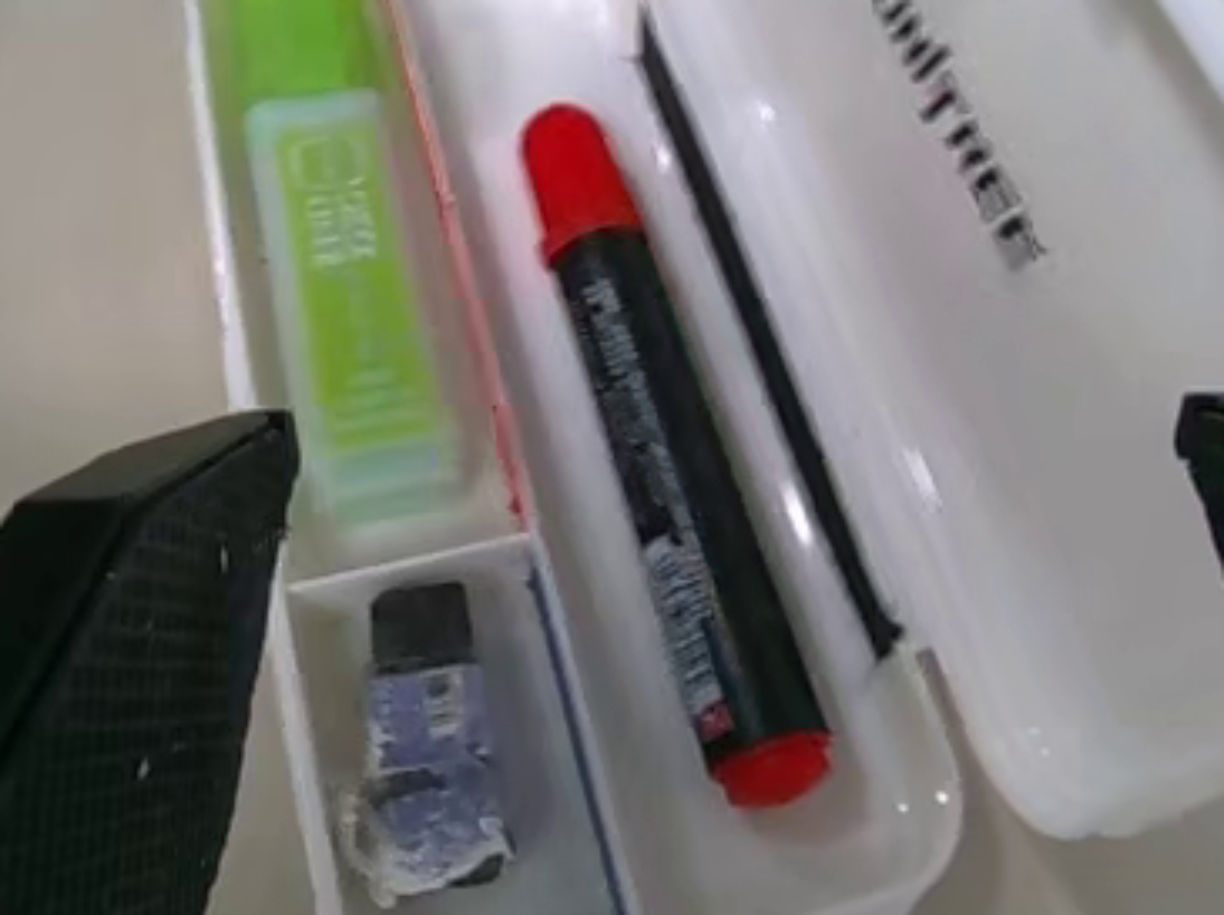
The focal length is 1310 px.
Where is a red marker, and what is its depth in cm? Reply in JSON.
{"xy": [742, 685], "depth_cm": 18.1}
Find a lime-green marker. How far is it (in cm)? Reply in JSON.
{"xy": [303, 58], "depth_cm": 24.1}
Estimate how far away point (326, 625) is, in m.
0.19
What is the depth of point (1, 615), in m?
0.07
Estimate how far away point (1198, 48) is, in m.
0.13
